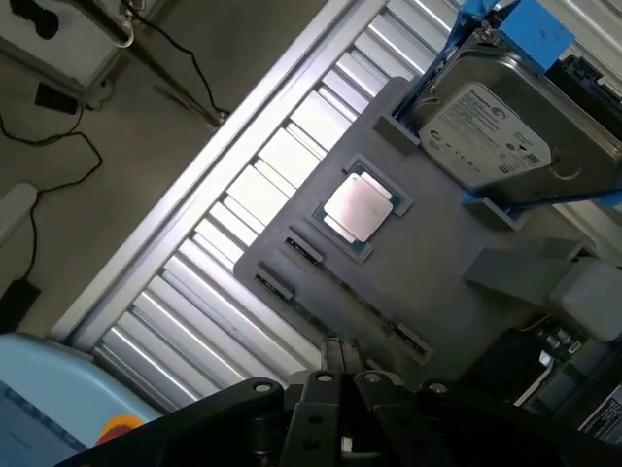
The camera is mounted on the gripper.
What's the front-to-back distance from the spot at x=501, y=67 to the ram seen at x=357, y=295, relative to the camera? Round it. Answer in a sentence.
It's 14 cm farther away.
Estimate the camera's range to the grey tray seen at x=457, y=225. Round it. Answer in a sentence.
Its depth is about 30 cm.
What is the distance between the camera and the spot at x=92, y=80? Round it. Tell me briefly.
103 cm or so.
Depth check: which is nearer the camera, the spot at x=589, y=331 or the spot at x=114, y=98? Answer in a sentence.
The spot at x=589, y=331 is nearer the lens.
